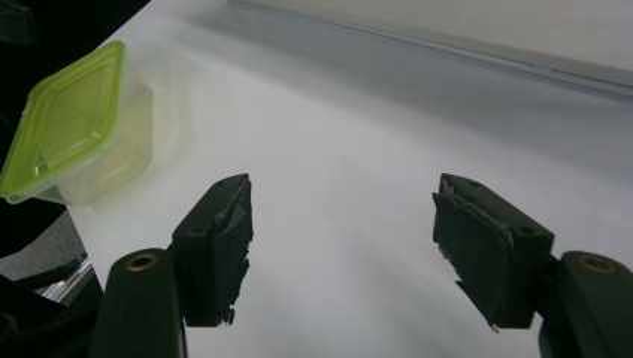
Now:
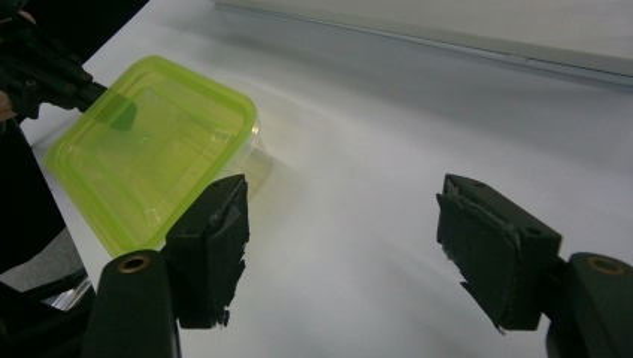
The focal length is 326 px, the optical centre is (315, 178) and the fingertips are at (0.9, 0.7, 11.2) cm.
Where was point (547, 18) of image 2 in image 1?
[574, 31]
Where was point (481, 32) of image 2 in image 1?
[506, 41]
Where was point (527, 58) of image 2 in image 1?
[552, 70]
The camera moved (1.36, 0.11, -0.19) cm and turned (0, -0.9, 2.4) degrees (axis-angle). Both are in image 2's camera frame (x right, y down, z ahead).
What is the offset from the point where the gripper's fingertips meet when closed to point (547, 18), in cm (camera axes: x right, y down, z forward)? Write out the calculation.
In image 1: (574, 31)
Lens distortion: small
With the camera's turn undone = (574, 31) rotated by (0, 0.9, -2.4) degrees = (576, 18)
Disparity in x = 576 - 547 = 29 px
Pixels from centre = 576 - 315 = 261 px
Depth = (focal length × move right - pixels from centre × move ahead) / disparity = (326 × 1.36 - 261 × (-0.19)) / 29 = (443.36 - (-49.59)) / 29 = 492.95 / 29 = 17.0 cm
Right of the camera ≈ 12.2 cm
Down from the camera ≈ -8.5 cm
From the fingertips = (right, down, depth) - fingertips = (12.2, -8.5, 17.0) - (0.9, 0.7, 11.2) = (11.3, -9.2, 5.8) cm
Between the fingers? no
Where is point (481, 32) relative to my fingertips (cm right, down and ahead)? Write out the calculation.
In image 1: (506, 41)
Lens distortion: small
With the camera's turn undone = (506, 41) rotated by (0, 0.9, -2.4) degrees = (507, 32)
Disparity in x = 507 - 481 = 26 px
Pixels from centre = 507 - 315 = 192 px
Depth = (focal length × move right - pixels from centre × move ahead) / disparity = (326 × 1.36 - 192 × (-0.19)) / 26 = (443.36 - (-36.48)) / 26 = 479.84 / 26 = 18.5 cm
Right of the camera = (x - centre x) × depth / focal length = (481 - 315) × 18.5 / 326 = 9.4 cm
Down from the camera = (y - centre y) × depth / focal length = (32 - 178) × 18.5 / 326 = -8.3 cm
From the fingertips = (right, down, depth) - fingertips = (9.4, -8.3, 18.5) - (0.9, 0.7, 11.2) = (8.5, -9.0, 7.3) cm
Between the fingers? no
